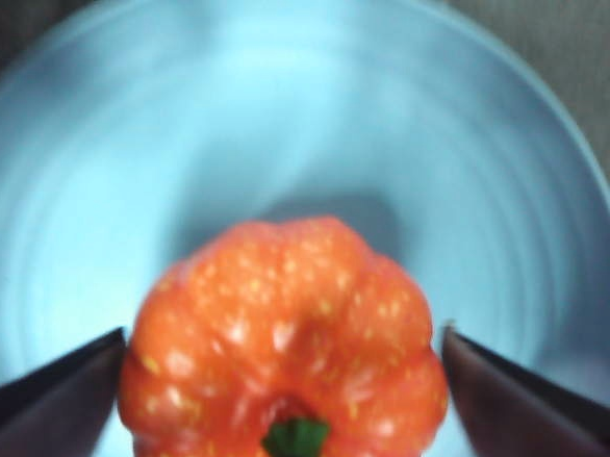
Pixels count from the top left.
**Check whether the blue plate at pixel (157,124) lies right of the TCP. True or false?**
False.

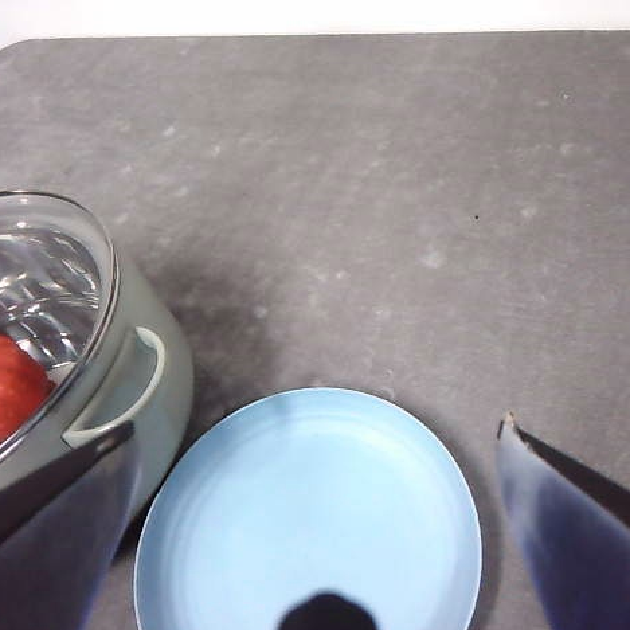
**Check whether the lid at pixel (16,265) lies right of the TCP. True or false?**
False.

